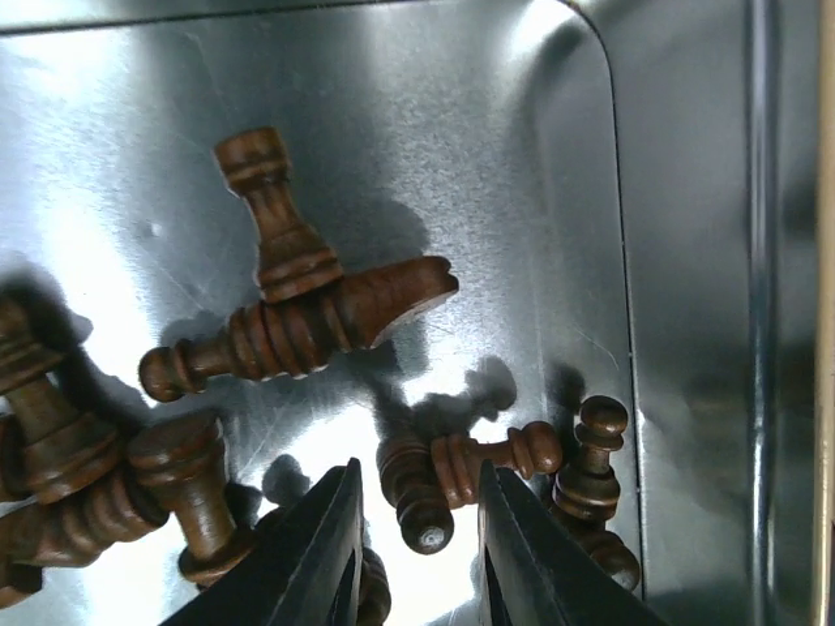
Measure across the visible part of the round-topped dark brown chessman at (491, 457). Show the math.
True span ≈ 2.8 cm
Edge pixels: (437, 476), (557, 436)
Apparent span = sqrt((557 - 437)^2 + (476 - 436)^2) = 126 px
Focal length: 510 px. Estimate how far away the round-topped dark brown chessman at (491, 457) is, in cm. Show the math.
Depth = focal length * true span / apparent span = 510 * 2.8 / 126 = 11.3 cm
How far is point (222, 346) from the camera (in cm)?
9.9
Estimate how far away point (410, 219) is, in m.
0.114
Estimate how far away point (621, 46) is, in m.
0.111
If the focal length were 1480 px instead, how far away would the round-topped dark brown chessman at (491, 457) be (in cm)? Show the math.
Depth = focal length * true span / apparent span = 1480 * 2.8 / 126 = 32.9 cm
